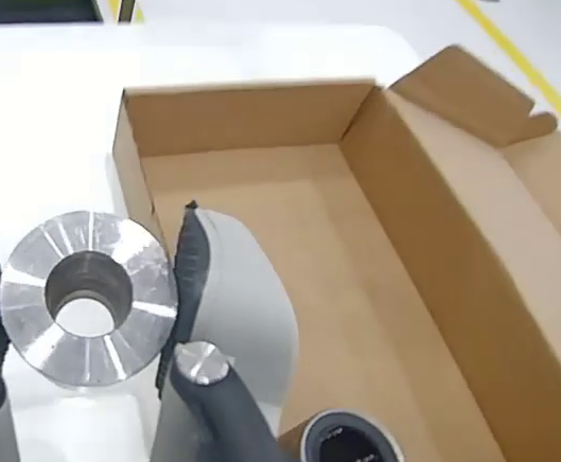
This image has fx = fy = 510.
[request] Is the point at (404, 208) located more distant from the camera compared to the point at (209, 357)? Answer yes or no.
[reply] Yes
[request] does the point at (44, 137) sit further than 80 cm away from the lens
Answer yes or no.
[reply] No
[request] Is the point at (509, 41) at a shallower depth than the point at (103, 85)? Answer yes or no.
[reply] No
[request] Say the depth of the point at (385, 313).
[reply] 40 cm
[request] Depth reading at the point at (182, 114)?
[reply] 38 cm
